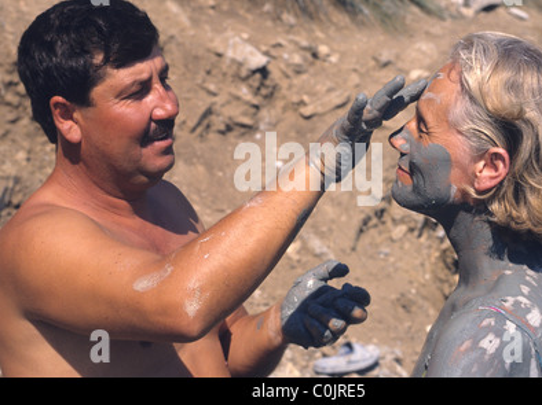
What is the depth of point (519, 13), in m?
7.551
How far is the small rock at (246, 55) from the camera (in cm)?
548.0
